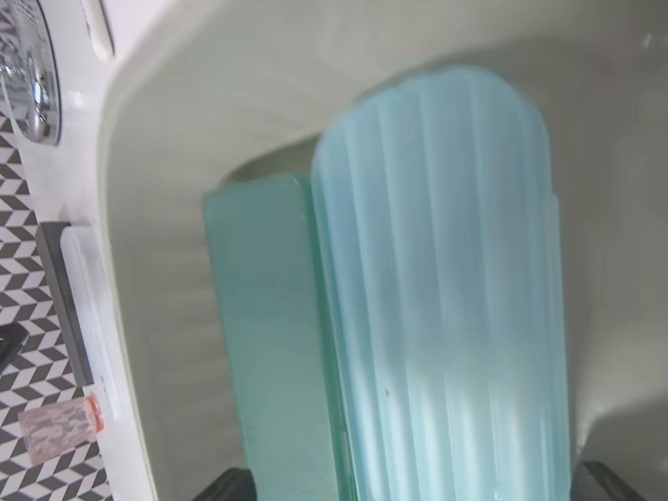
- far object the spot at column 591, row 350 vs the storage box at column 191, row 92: The storage box at column 191, row 92
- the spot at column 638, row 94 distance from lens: 2.8 inches
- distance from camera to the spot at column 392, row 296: 3.8 inches
